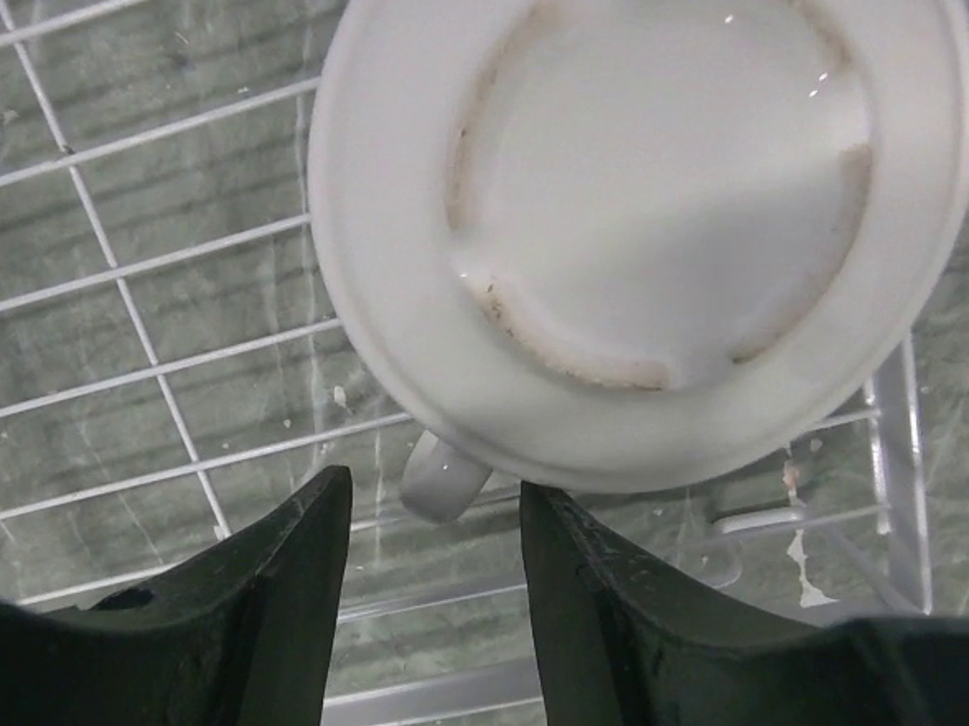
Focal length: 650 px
### Give me the fingertip distance to the dish rack at pixel (887, 410). Use mm. Tell me briefly.
It's 151 mm.

